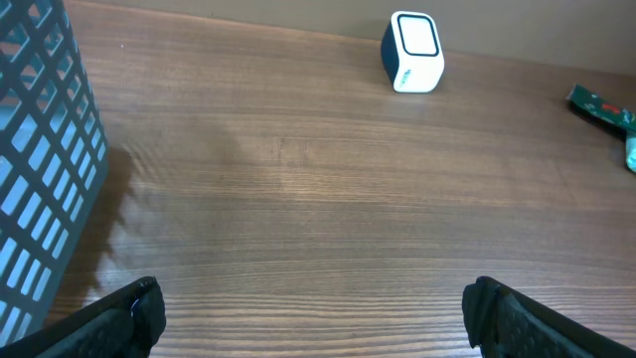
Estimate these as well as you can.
please estimate depth for the spot at pixel (85, 53)

49.5 cm

Relative to the spot at pixel (477, 258), how far back does the spot at pixel (288, 18) sit?

19.2 cm

Find the distance between the spot at pixel (320, 121) and the spot at pixel (477, 258).

29.6 cm

Where along the depth axis is the spot at pixel (144, 32), counting from the camera?

54.7 cm

how far between the spot at pixel (144, 32) and the spot at pixel (152, 142)

24.7 cm

For this image, determine the depth of the spot at pixel (152, 142).

42.8 cm

depth from camera for the spot at pixel (320, 121)

50.7 cm

Compute the depth of the spot at pixel (339, 176) in camera coordinates.

45.5 cm

